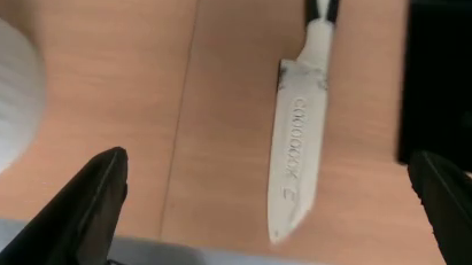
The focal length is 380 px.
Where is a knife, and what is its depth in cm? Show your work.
Location: (302, 77)
Edge pixels: (276, 99), (327, 105)
Span in the image = sqrt((327 - 276)**2 + (105 - 99)**2) = 51 px
True span ~ 4.5 cm
Depth = focal length * true span / span in the image = 380 * 4.5 / 51 = 33.5 cm
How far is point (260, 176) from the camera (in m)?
0.34
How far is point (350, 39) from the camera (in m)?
0.36
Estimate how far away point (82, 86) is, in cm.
36.1
